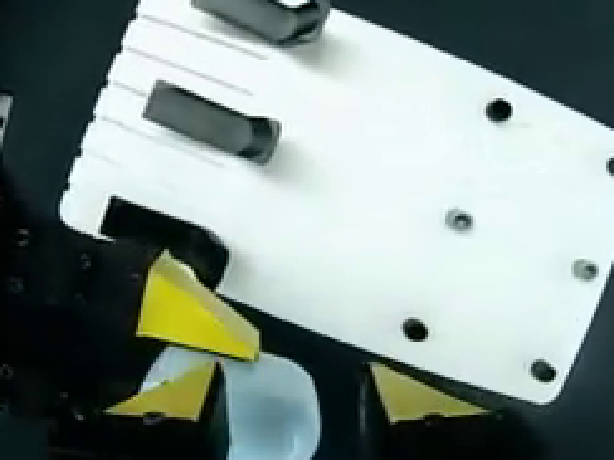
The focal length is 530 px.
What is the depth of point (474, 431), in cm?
8.5
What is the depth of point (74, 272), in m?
0.14
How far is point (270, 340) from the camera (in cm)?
27.2
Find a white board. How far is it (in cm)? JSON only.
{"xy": [348, 242], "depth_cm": 26.5}
